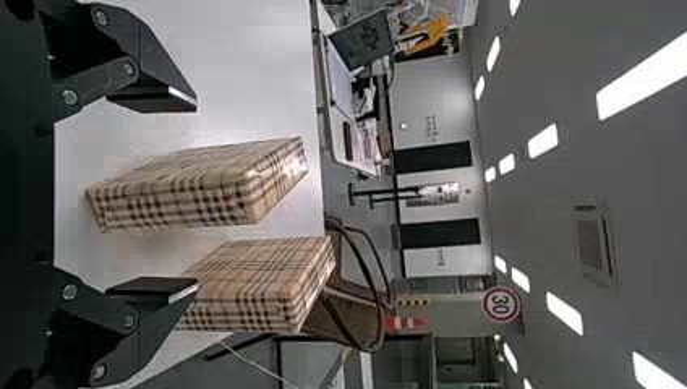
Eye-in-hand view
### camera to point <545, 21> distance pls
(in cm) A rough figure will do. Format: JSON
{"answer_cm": 449}

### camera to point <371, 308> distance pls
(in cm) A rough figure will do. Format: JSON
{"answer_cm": 164}

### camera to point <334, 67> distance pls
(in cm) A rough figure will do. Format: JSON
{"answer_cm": 133}

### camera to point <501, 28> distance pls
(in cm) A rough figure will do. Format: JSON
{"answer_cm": 651}

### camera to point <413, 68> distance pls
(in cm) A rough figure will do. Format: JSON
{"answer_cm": 952}

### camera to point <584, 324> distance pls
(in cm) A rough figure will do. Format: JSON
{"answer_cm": 417}

